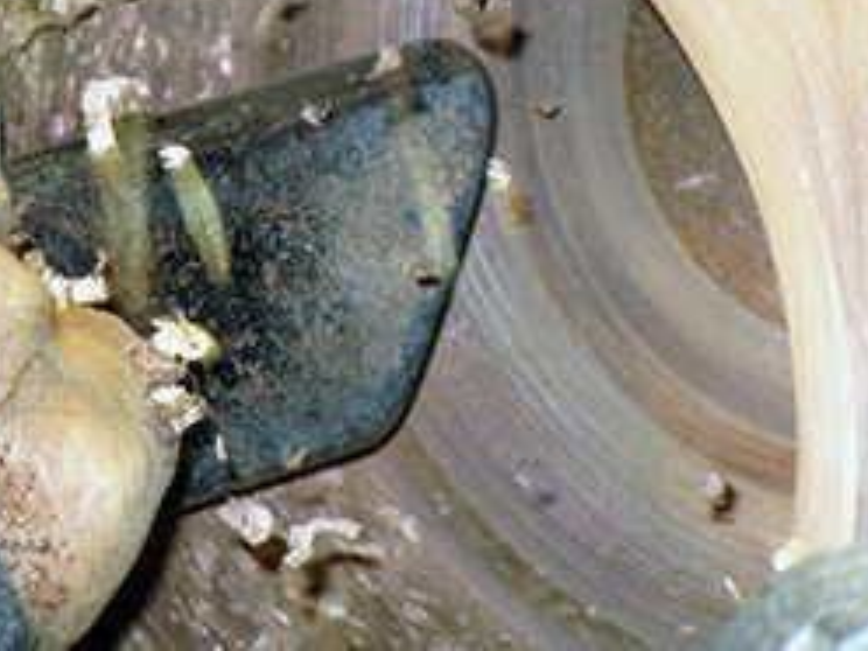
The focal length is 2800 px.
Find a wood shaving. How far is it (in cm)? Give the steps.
Pixel: (197, 211)
Edges: (169, 145), (225, 285)
Size in pixels = √((225 - 169)² + (285 - 145)²) = 151 px
Physical size ≈ 2.6 cm
Depth = focal length × physical size / size in pixels = 2800 × 2.6 / 151 = 48.2 cm
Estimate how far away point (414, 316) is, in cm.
50.9
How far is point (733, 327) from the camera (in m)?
0.553
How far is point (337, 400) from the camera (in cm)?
49.8
